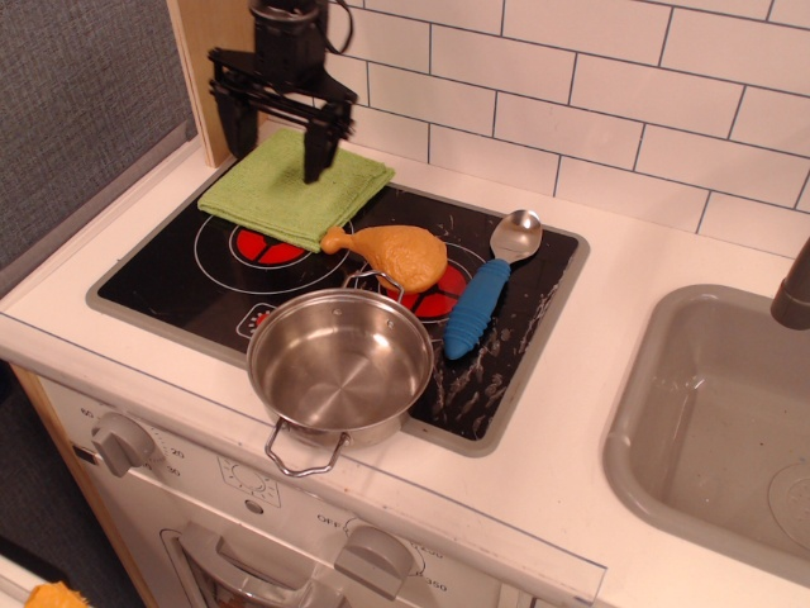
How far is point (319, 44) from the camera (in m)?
0.48
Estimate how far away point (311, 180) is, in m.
0.51
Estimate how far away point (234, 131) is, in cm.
50.4
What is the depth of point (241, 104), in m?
0.49
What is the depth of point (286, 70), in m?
0.46
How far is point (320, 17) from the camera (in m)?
0.47
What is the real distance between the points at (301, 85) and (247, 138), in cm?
7.1
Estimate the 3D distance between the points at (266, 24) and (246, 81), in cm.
6.1
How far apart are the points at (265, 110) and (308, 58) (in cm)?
4.6
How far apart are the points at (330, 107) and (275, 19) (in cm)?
6.4
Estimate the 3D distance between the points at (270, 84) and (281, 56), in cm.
2.0
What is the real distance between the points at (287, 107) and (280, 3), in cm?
6.8
